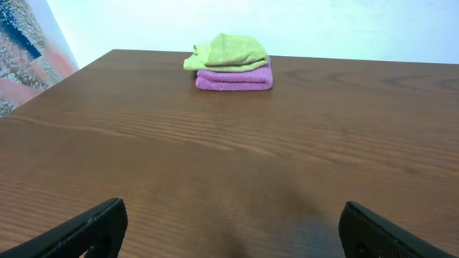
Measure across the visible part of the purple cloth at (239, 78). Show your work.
Real span ≈ 15.3 cm
Endpoints: (195, 83), (272, 75)
Span in pixels = √((272 - 195)² + (83 - 75)²) = 77 px
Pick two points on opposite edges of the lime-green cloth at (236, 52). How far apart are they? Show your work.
Real span ≈ 16.1 cm
Endpoints: (193, 51), (266, 54)
Span in pixels = √((266 - 193)² + (54 - 51)²) = 73 px
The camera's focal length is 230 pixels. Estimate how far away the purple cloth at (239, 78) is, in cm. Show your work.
Depth = focal length × real span / span in pixels = 230 × 15.3 / 77 = 45.7 cm
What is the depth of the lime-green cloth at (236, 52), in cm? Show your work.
Depth = focal length × real span / span in pixels = 230 × 16.1 / 73 = 50.7 cm
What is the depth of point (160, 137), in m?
0.375
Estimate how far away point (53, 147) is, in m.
0.373
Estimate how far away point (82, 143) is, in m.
0.374
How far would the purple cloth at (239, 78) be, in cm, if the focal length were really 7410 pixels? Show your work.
Depth = focal length × real span / span in pixels = 7410 × 15.3 / 77 = 1472.4 cm
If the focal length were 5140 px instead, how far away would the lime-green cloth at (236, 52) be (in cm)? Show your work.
Depth = focal length × real span / span in pixels = 5140 × 16.1 / 73 = 1133.6 cm
